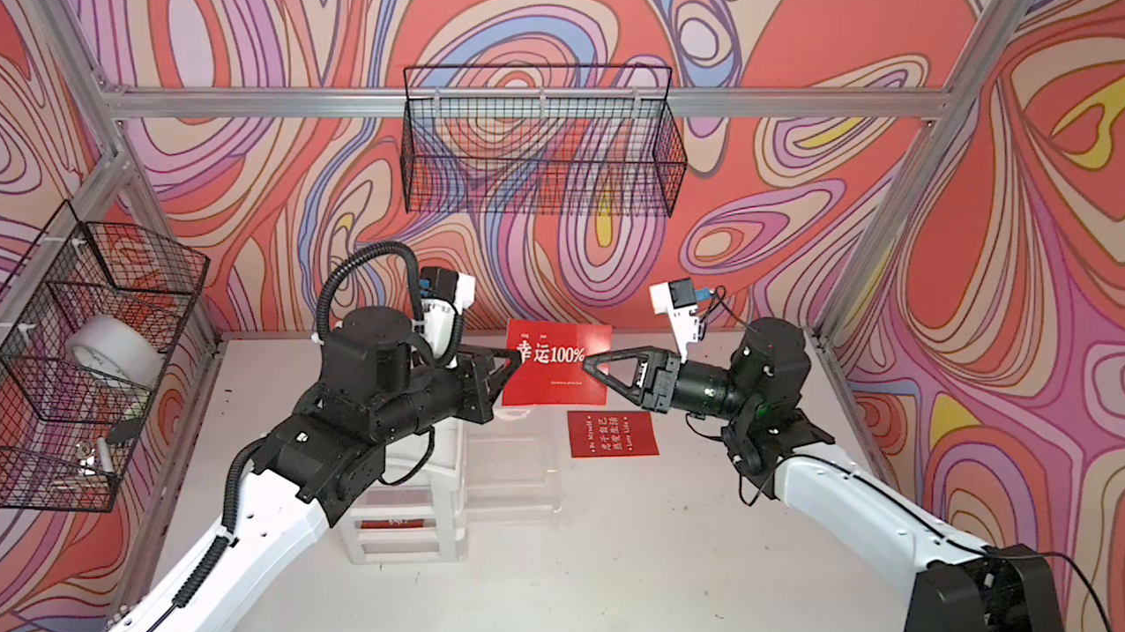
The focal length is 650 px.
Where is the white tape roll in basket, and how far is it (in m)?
(99, 342), 0.767 m
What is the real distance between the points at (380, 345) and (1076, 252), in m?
0.80
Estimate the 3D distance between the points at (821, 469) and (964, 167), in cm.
63.6
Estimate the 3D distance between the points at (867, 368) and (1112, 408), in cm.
46.4
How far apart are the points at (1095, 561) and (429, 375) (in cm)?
75.8
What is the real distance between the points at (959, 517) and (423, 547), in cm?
76.7
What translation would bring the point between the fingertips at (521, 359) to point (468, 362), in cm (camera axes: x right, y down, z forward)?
-5.3, 0.9, -9.7
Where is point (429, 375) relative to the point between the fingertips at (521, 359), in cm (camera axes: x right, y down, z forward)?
-8.9, 2.0, -8.9
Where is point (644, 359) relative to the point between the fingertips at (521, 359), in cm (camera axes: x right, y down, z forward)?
13.5, -0.1, 2.0
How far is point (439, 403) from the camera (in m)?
0.59
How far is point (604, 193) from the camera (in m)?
1.05
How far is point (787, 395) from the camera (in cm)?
64.6
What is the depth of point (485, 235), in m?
1.11
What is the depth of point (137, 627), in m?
0.42
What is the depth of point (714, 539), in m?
0.98
